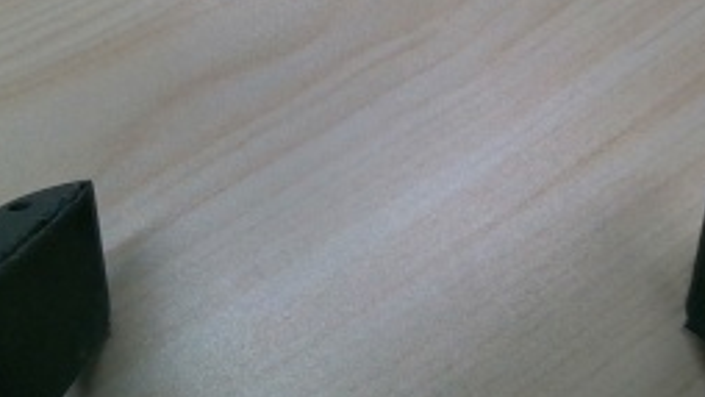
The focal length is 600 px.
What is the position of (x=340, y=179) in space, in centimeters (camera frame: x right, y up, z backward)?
(-0.2, 0.4, -10.8)

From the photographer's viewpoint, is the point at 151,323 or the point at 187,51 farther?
the point at 187,51

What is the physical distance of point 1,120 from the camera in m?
0.111

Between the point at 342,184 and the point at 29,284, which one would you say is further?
the point at 342,184

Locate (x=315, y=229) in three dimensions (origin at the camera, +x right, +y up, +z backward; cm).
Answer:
(-0.7, -0.5, -10.4)

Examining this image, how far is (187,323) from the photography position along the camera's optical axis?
97 millimetres

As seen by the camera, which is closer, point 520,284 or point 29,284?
point 29,284

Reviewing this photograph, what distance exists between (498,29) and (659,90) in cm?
3.3

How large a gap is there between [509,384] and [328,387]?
0.028 meters

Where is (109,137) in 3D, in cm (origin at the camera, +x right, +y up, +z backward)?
(-4.5, 1.1, -11.0)

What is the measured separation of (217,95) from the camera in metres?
0.114

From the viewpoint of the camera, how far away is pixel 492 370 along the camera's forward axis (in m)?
0.095

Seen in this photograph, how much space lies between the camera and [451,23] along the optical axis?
0.400ft

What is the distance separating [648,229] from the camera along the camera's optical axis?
105mm

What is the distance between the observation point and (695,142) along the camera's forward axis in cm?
11.2

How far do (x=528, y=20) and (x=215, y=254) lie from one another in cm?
7.8

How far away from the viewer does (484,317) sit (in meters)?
0.098

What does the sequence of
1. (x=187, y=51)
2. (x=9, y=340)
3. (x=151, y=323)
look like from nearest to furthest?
(x=9, y=340)
(x=151, y=323)
(x=187, y=51)

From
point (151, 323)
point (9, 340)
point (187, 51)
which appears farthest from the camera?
point (187, 51)

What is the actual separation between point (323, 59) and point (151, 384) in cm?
6.6

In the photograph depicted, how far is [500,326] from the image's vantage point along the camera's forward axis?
98mm

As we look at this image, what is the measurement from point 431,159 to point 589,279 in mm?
33

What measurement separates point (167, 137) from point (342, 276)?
1.64 inches
